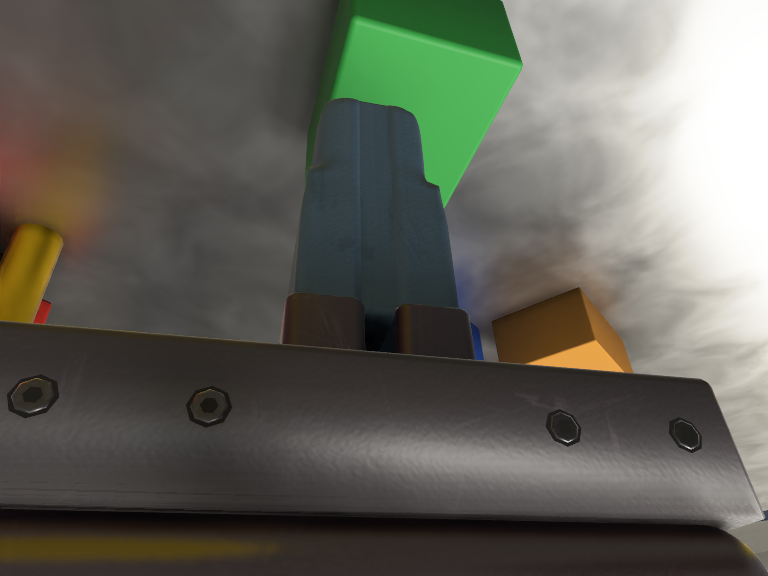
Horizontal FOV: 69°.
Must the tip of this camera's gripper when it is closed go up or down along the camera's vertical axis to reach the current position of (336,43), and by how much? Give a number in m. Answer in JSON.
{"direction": "up", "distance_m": 0.052}

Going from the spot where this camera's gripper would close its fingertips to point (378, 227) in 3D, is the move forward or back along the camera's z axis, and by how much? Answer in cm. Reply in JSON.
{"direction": "back", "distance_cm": 3.5}

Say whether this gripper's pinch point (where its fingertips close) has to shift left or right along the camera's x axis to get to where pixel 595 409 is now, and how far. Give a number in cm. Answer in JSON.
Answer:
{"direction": "right", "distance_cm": 3.4}

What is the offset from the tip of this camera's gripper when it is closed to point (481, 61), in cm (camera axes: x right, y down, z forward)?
(3.6, -4.1, 3.9)

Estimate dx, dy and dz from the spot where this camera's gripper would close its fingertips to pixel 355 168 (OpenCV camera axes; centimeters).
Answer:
(0.1, 0.6, -2.9)

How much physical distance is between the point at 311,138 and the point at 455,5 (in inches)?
2.78

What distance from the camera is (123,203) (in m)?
0.264

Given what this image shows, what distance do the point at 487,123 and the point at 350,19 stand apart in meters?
0.057

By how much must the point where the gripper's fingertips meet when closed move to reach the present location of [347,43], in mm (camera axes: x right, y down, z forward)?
(-4, -44, 33)

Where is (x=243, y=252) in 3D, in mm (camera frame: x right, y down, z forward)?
(-75, -19, 297)

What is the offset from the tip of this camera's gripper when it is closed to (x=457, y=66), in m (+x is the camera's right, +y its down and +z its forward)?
(0.029, -0.040, 0.040)

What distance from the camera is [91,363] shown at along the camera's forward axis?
6.1 centimetres

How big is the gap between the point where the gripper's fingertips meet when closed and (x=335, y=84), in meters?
0.057

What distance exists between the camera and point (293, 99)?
22.2cm

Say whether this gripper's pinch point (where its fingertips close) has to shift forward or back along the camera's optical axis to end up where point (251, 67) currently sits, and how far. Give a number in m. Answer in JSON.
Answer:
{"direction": "forward", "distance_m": 0.081}

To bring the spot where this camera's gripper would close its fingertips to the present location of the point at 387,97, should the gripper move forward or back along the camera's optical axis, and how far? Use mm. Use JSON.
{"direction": "forward", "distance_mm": 48}

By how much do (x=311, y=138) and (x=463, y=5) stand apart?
72mm

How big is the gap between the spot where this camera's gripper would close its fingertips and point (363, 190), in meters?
0.033

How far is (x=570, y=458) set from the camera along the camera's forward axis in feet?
0.222

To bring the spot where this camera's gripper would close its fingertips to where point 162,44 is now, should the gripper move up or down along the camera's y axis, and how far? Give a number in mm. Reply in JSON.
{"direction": "up", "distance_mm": 61}
